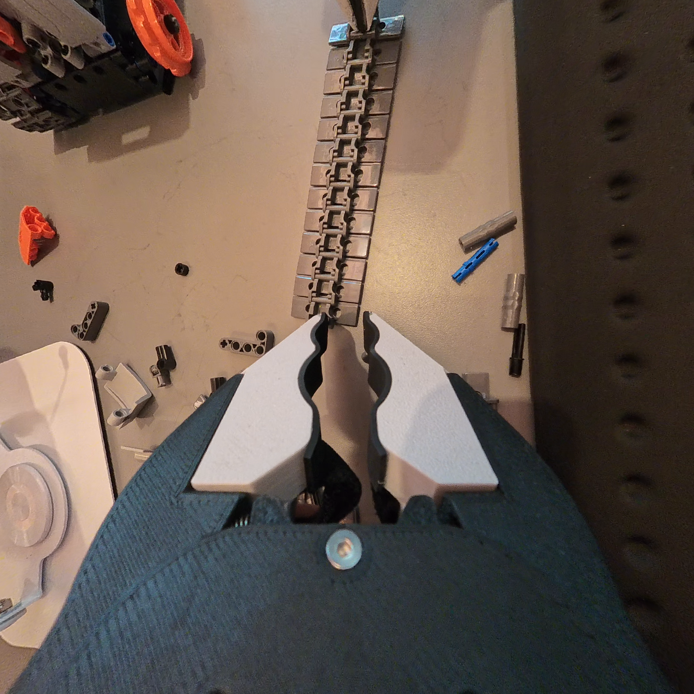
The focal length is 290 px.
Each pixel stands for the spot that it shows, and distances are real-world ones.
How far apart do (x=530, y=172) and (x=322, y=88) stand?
11.9cm

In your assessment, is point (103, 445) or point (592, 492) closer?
point (592, 492)

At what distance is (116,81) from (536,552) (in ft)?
0.954

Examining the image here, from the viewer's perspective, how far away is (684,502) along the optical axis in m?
0.101

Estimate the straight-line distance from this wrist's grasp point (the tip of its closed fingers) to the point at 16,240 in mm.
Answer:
291

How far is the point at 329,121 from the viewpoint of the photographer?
0.158 m

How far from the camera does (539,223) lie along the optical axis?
0.397 ft

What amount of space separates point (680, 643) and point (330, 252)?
0.205 metres

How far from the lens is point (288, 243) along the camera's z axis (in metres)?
0.167

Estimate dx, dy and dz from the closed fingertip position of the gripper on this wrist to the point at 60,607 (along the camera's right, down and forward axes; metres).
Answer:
(-0.218, 0.213, 0.069)

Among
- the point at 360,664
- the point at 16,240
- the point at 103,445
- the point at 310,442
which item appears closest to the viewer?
the point at 360,664

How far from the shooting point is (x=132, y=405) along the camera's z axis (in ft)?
0.658

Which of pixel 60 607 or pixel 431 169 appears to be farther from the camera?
pixel 60 607

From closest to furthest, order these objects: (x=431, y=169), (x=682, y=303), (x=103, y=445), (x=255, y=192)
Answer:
(x=682, y=303)
(x=431, y=169)
(x=255, y=192)
(x=103, y=445)

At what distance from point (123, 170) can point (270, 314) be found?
0.155 meters

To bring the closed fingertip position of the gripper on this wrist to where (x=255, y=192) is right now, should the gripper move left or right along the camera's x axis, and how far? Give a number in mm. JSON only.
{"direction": "left", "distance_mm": 54}

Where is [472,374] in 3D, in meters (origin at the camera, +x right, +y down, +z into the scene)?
(0.060, 0.013, 0.138)

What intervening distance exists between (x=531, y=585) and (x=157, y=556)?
6.2cm

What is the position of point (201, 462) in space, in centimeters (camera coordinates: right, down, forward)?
(-3.4, 2.7, 6.7)

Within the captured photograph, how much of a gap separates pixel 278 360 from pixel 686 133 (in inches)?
6.32

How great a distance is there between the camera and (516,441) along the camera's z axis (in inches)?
2.84

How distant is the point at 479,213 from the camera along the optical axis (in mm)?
138

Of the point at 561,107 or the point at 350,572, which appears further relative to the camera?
the point at 561,107

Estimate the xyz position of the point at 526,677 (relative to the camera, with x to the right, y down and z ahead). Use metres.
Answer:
(0.023, 0.042, 0.037)

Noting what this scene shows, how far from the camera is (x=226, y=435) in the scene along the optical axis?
74mm

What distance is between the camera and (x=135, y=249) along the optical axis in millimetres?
201

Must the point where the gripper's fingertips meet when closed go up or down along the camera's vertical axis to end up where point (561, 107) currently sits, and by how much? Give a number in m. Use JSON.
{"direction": "up", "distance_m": 0.077}
